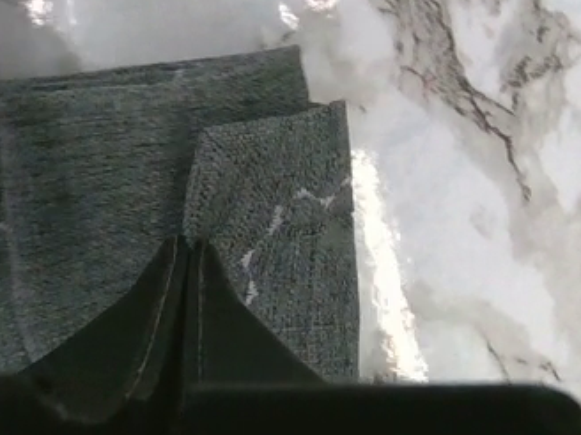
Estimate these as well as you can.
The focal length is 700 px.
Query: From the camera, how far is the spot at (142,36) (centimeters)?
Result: 17.0
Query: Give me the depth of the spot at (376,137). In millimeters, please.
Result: 185
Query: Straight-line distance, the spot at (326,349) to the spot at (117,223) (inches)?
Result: 2.4
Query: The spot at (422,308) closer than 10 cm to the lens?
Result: No
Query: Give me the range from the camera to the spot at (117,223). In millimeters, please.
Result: 164
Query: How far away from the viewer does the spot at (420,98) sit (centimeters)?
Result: 18.6
